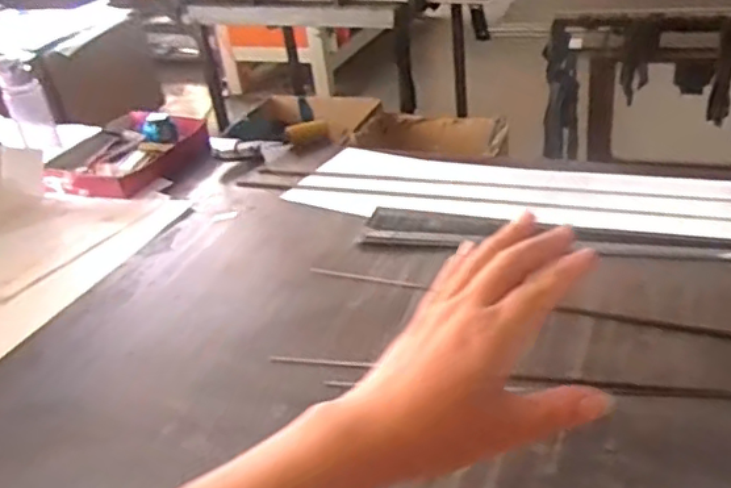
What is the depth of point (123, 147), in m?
1.77
